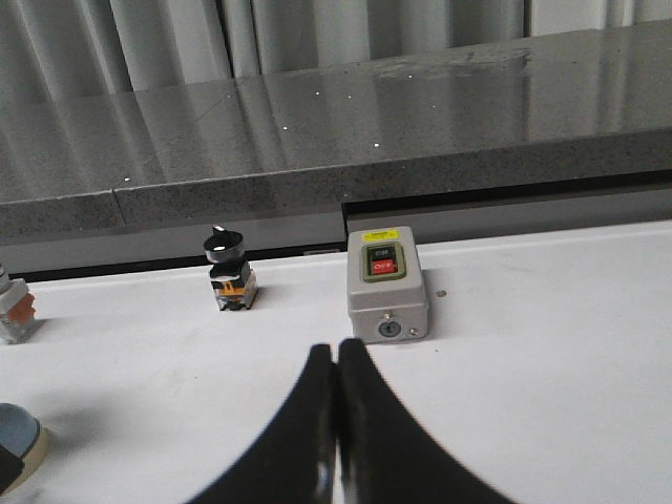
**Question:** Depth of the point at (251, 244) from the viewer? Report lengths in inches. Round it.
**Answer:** 21 inches, roughly.

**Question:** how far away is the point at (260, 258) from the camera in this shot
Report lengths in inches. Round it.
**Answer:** About 22 inches.

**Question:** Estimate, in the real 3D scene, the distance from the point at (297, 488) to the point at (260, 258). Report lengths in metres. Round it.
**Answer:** 0.49 metres or so.

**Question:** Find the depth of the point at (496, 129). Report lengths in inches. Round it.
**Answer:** Depth: 20 inches.

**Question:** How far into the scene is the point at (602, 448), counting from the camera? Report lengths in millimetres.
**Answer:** Its depth is about 289 millimetres.

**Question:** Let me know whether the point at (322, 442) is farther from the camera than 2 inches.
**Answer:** yes

